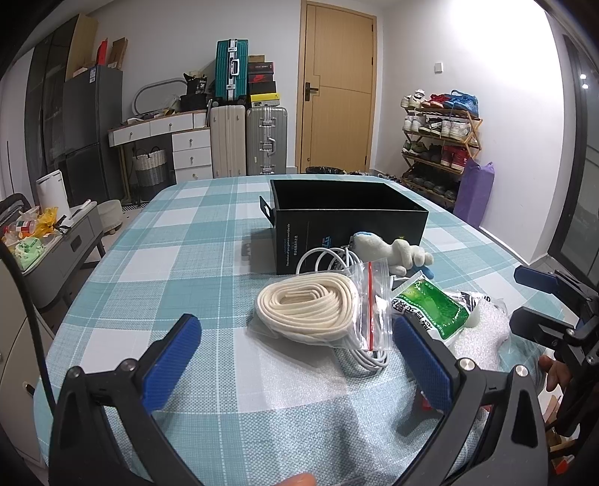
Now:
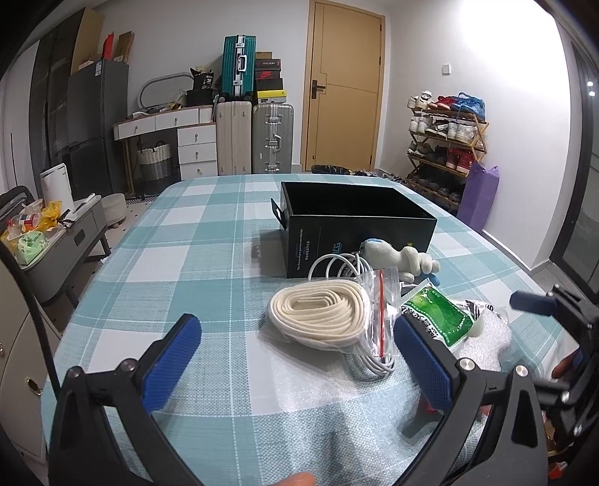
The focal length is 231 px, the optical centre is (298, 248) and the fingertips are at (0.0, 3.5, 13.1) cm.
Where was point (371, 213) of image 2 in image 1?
[361, 207]
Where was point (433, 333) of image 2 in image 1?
[427, 325]
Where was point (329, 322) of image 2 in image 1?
[316, 315]
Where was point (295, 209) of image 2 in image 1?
[282, 204]
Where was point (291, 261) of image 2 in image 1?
[280, 257]
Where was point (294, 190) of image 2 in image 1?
[283, 186]
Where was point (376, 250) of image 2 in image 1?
[366, 243]
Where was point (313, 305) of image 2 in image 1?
[301, 299]
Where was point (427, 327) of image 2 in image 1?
[420, 319]
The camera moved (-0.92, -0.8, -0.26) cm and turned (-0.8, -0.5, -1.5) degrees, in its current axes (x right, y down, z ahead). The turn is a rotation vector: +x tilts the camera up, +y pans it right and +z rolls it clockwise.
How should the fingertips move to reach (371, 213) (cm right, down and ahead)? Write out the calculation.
In image 1: (361, 207)
Lens distortion: small
With the camera's turn undone = (361, 207) rotated by (0.8, 0.5, 1.5) degrees = (364, 205)
Shift in y = 205 - 213 = -8 px, too small to triangulate
Depth ≈ 34.7 cm
Right of the camera ≈ 11.5 cm
Down from the camera ≈ -5.5 cm
Offset = (right, down, depth) - fingertips = (11.5, -5.5, 34.7) - (0.0, 3.5, 13.1) = (11.5, -9.0, 21.6) cm
Would closing now pinch that exact spot? no
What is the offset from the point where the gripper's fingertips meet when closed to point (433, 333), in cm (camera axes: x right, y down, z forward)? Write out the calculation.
In image 1: (427, 325)
Lens distortion: too large to triangulate
Depth ≈ 15.1 cm
Right of the camera ≈ 10.7 cm
Down from the camera ≈ 6.7 cm
Offset = (right, down, depth) - fingertips = (10.7, 6.7, 15.1) - (0.0, 3.5, 13.1) = (10.7, 3.2, 2.0) cm
Would closing now pinch that exact spot? no
